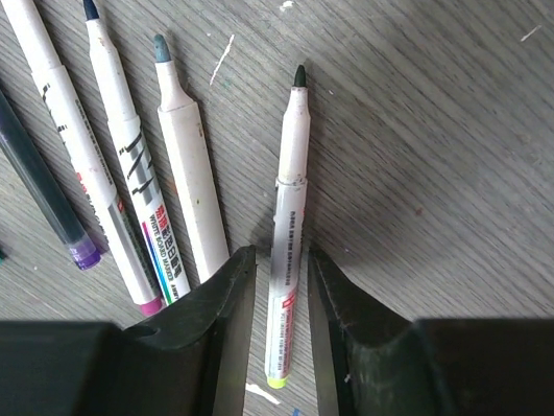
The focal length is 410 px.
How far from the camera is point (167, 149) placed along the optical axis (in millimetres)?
141

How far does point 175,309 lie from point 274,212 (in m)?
0.062

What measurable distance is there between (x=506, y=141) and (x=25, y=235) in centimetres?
18.7

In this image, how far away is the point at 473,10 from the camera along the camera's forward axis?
4.00 inches

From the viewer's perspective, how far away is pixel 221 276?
111 mm

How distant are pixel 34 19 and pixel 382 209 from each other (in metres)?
0.121

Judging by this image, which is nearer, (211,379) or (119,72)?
(211,379)

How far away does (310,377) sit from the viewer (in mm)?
185

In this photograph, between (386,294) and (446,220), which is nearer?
(446,220)

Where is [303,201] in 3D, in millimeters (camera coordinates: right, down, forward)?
(9, -2, 133)

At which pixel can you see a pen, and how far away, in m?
(291, 182), 0.128 m

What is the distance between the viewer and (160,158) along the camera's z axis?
14.3 centimetres

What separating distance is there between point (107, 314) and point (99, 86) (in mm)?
111

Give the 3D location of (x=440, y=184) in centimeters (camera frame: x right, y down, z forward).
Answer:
(5.1, -0.7, 12.6)

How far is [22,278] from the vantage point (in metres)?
0.191

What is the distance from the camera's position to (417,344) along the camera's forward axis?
1.44 inches

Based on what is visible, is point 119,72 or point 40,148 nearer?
point 119,72

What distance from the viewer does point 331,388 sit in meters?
0.075
